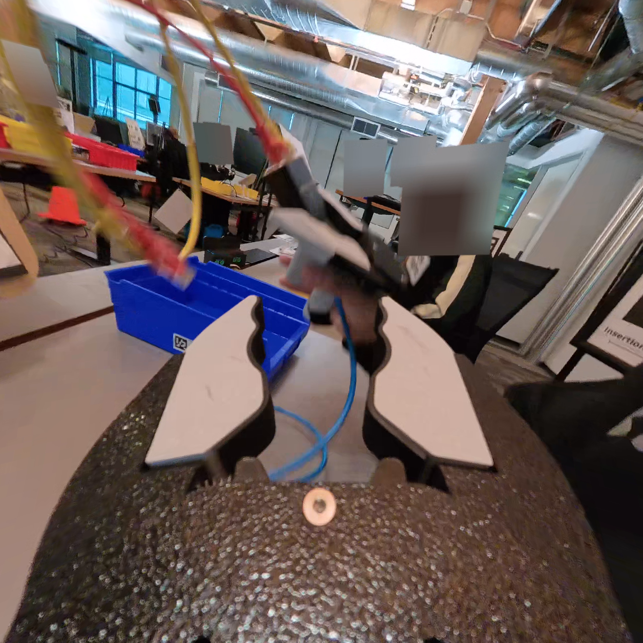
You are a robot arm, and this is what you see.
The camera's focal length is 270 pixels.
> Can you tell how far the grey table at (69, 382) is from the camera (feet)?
~1.1 feet
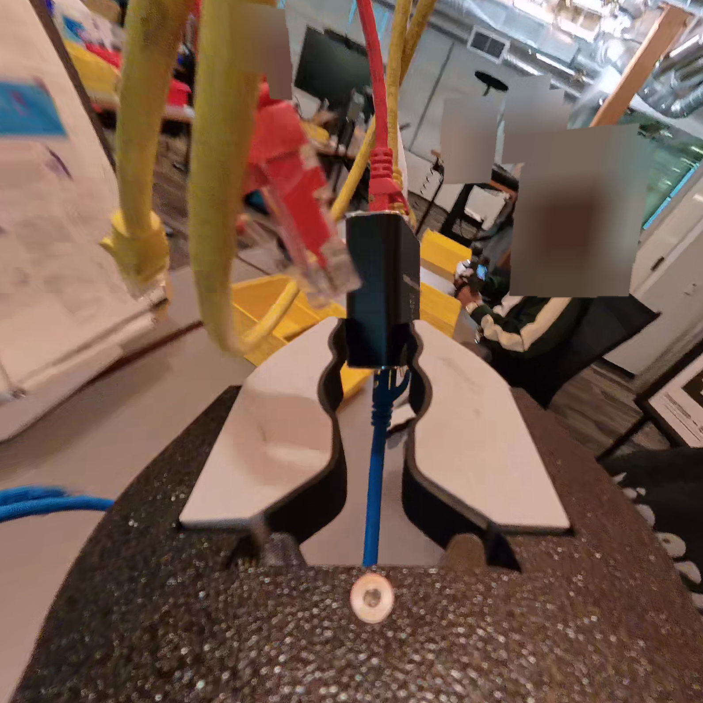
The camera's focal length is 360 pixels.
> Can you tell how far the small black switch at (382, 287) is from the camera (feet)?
~0.4 feet
